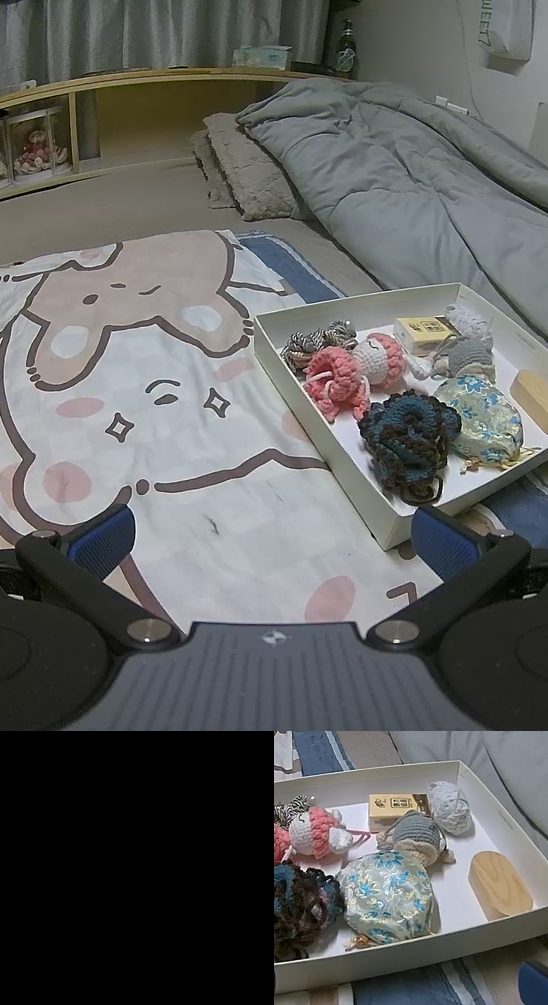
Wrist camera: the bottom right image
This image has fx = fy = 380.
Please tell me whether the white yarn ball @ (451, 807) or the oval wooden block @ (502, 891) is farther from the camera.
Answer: The white yarn ball.
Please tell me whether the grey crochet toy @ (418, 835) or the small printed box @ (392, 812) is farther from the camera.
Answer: The small printed box.
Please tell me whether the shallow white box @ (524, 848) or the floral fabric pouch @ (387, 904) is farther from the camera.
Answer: The shallow white box.
